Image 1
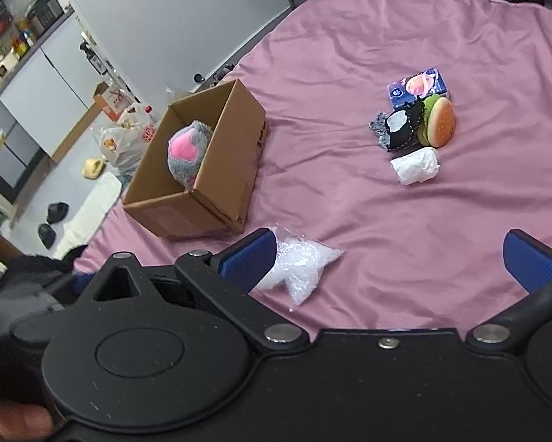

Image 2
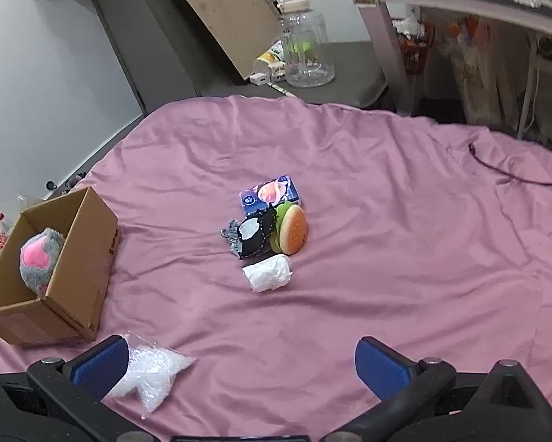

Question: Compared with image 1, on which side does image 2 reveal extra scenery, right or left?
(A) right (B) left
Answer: A

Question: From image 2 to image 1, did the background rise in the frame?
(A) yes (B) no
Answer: A

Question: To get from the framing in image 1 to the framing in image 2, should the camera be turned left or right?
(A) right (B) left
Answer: A

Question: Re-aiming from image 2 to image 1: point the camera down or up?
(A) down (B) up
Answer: A

